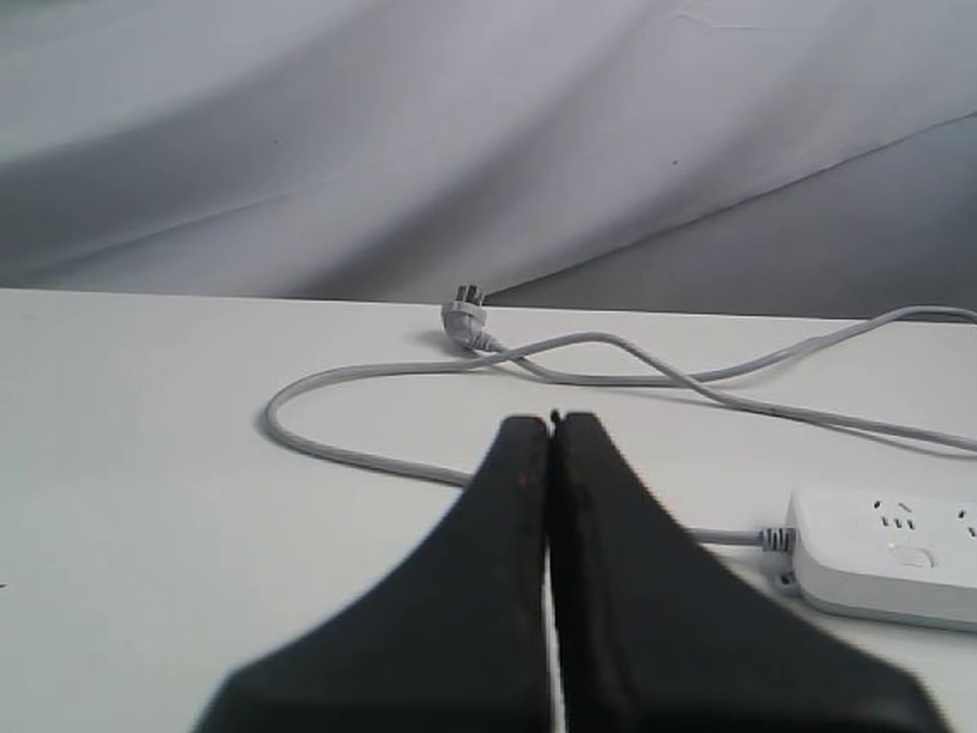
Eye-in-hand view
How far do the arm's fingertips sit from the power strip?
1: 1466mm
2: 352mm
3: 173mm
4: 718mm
2
